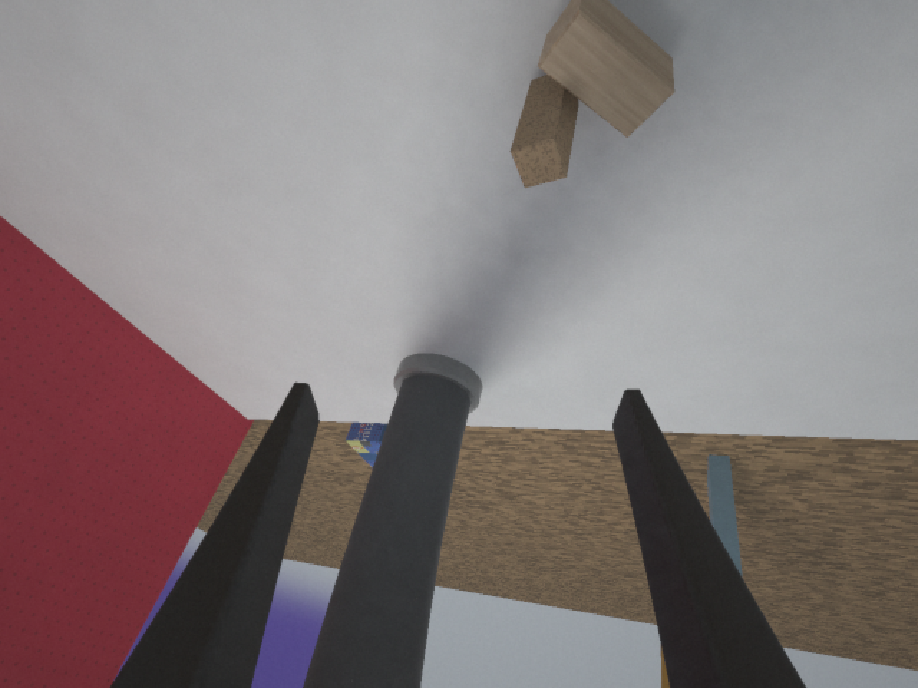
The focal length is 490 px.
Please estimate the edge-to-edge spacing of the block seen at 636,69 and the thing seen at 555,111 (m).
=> 0.005
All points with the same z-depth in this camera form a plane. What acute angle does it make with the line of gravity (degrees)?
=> 36
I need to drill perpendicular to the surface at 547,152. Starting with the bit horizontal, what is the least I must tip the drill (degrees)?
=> 89
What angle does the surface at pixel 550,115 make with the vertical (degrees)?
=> 0
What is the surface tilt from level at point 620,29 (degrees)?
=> 90
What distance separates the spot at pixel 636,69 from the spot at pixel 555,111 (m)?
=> 0.036
